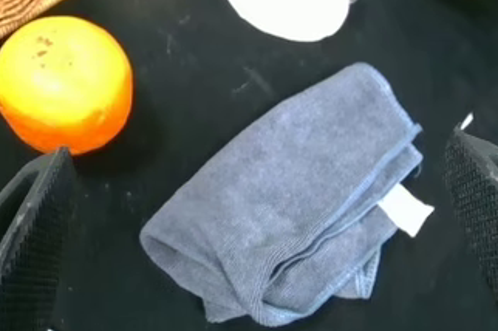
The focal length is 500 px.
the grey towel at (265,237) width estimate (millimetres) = 119
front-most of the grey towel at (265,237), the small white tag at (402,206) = grey towel
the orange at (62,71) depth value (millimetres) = 236
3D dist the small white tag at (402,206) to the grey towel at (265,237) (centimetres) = 10
